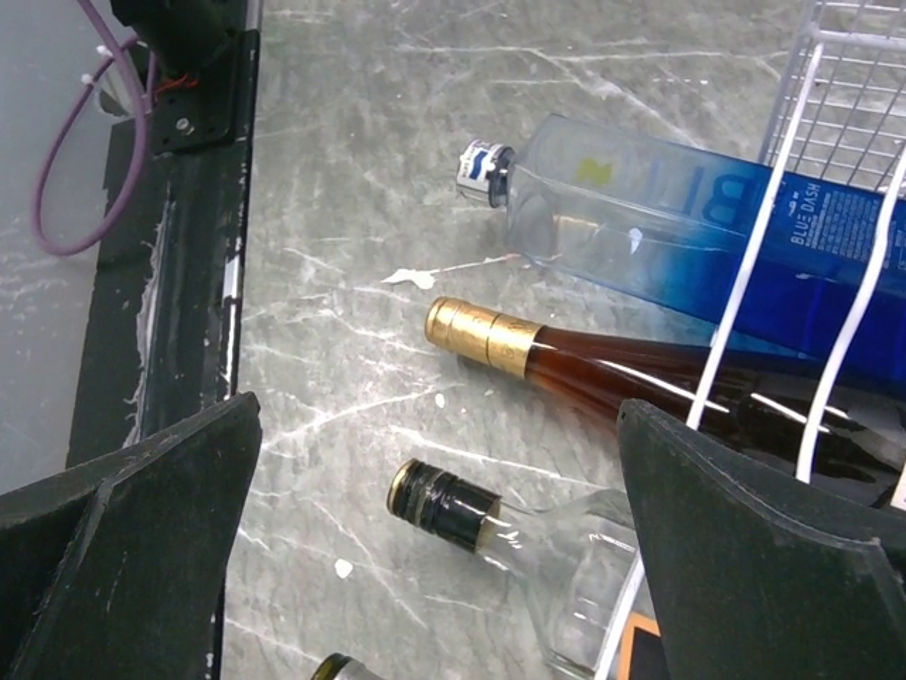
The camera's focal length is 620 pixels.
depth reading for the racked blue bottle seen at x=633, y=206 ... 0.287 m
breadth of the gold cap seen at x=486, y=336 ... 0.027 m
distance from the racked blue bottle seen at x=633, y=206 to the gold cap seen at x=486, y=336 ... 0.096 m
